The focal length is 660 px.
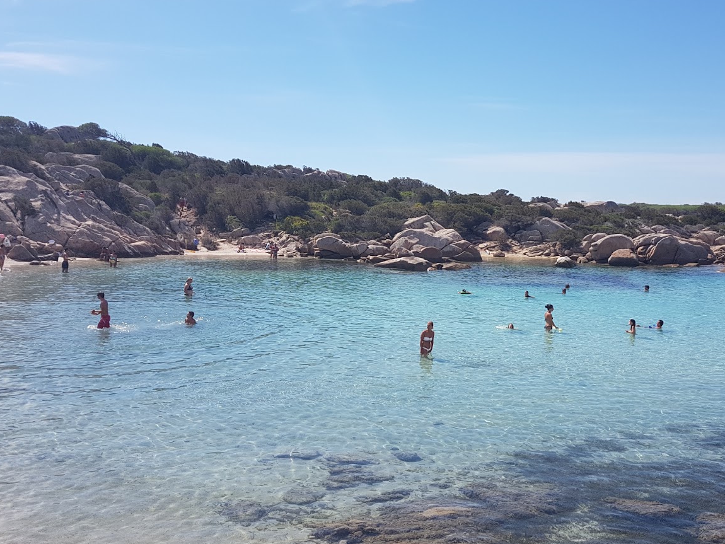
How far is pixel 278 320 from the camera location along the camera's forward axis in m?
26.4

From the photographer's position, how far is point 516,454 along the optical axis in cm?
1168

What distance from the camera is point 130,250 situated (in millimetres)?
52271

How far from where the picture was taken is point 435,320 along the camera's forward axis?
88.9ft

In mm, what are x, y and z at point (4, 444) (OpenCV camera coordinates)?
(-6210, 2995, 12181)

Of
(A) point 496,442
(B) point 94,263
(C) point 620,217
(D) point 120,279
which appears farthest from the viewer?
(C) point 620,217

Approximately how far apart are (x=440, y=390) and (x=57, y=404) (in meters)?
8.54

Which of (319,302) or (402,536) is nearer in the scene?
(402,536)

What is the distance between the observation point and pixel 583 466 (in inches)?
435

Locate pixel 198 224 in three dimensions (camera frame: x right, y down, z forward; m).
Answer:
(-16.16, -4.80, 67.17)

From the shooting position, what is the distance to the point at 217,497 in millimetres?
10009

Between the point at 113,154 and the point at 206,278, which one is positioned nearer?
the point at 206,278

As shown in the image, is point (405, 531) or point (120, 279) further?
point (120, 279)

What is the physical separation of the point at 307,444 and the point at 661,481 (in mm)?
6103

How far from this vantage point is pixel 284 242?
59.2m

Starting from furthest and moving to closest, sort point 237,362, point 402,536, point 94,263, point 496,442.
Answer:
point 94,263 > point 237,362 > point 496,442 > point 402,536

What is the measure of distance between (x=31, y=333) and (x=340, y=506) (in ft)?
55.5

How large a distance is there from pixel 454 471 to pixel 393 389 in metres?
5.45

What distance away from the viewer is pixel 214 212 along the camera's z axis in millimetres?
66820

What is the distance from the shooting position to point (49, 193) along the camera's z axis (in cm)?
5478

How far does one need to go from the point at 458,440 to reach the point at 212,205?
190 ft

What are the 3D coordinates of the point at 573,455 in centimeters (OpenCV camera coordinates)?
(377, 328, 1161)

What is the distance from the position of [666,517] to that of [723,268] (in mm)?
44597
